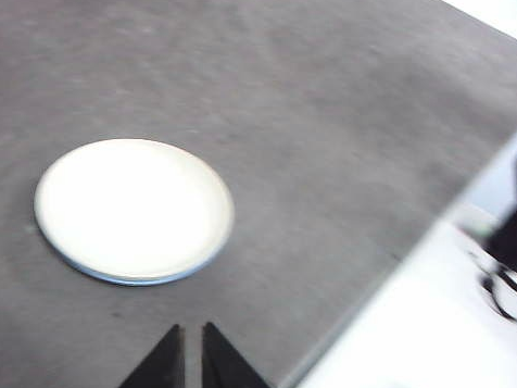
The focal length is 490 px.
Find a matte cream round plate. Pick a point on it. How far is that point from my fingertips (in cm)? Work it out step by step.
Where the fingertips would meet: pixel (197, 338), depth ≈ 12.3 cm
Matte cream round plate: pixel (136, 211), depth ≈ 54.9 cm
Forward = object depth - fingertip depth = 54.9 - 12.3 = 42.6 cm
Right of the fingertips ≈ -6.5 cm
Down from the fingertips ≈ -3.9 cm
Straight-line distance = √(forward² + right² + down²) = √(42.6² + (-6.5)² + (-3.9)²) = 43.3 cm
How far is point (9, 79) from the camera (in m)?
0.666
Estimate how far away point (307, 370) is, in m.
0.473
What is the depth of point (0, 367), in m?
0.433
